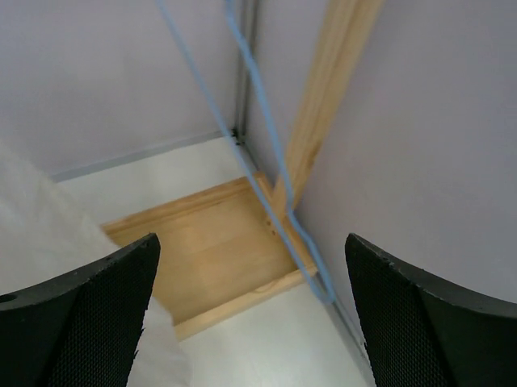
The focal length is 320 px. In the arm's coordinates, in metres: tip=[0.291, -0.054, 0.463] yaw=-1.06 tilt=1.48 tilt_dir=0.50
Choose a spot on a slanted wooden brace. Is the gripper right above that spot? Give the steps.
Slanted wooden brace: at (323, 88)
Spot straight below the gripper: (230, 364)
Gap right in the picture ≈ 0.079 m
Gap up in the picture ≈ 0.208 m
Picture right, in the arm's axes = (cos(yaw), sin(yaw)) = (cos(-1.06), sin(-1.06)) = (0.489, -0.872)
Picture up, in the arm's axes = (-sin(yaw), cos(yaw)) = (0.872, 0.489)
Move = gap right · picture right + gap up · picture up = 0.079 · (0.489, -0.872) + 0.208 · (0.872, 0.489) = (0.220, 0.033) m
Goal = tip + move = (0.291, -0.054) + (0.220, 0.033) = (0.511, -0.021) m
Distance to move = √(0.220² + 0.033²) = 0.222 m
Lined up (within 0.02 m)? 0.222 ≥ 0.02, so no
